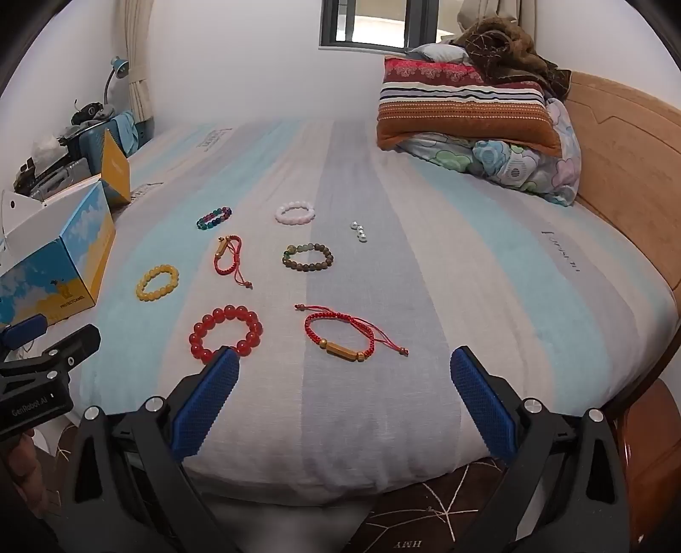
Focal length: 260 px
Q1. camera to point <429, 153> distance pls
Use mm. Answer in a sentence.
A1. Looking through the camera, point <429, 153> is about 817 millimeters away.

Q2. How much is the distance from point <304, 347> to point <469, 343> in mm? Answer in a sentence.
A2. The distance separating point <304, 347> and point <469, 343> is roughly 173 millimeters.

Q3. Point <429, 153> to point <545, 146>, how far in mm? Answer in a sentence.
A3. The straight-line distance between point <429, 153> and point <545, 146> is 416 millimeters.

Q4. I need to know if point <304, 347> is closer than 500 millimeters to the camera. (Y/N)
A4. Y

Q5. Under 190 millimeters from the camera, point <413, 270>? (Y/N)
A5. N

Q6. What depth would a depth sensor at the camera report for point <301, 112> in mm? Answer in a sentence.
A6. In camera coordinates, point <301, 112> has a depth of 1099 millimeters.

Q7. Estimate depth: point <469, 343>. Use mm. Answer in a sentence.
A7. The camera is separated from point <469, 343> by 255 millimeters.

Q8. Which one is closer to the lens, point <170, 383> or point <545, 146>, in this image? Answer in a sentence.
A8. Of point <170, 383> and point <545, 146>, the lower depth value goes to point <170, 383>.

